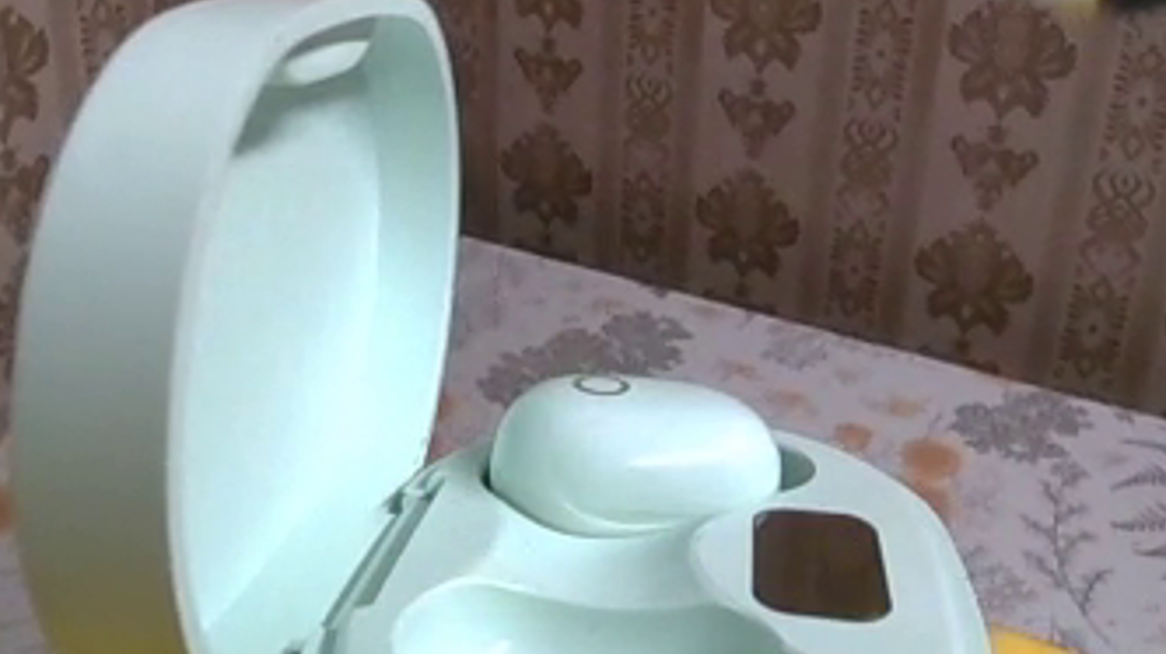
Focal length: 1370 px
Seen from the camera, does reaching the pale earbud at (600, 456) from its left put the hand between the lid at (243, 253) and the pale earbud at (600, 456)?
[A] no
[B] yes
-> B
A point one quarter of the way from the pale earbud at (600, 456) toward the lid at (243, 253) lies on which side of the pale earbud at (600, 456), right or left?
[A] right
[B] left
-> B
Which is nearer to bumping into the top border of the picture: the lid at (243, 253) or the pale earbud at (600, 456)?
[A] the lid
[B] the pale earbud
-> A
